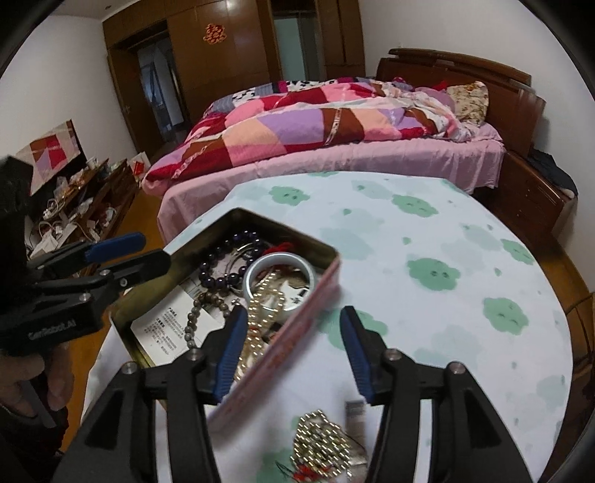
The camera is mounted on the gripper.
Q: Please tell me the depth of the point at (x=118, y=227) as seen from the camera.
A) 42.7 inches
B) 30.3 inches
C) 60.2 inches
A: C
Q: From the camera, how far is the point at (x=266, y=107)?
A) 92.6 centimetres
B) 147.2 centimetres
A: A
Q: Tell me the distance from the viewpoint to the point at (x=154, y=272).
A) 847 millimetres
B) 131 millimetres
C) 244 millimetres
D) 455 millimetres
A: B
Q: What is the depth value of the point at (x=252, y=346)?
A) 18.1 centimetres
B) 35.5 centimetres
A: A
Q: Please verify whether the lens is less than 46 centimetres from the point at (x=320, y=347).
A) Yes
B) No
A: A
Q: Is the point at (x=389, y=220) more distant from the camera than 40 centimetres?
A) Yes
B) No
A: B
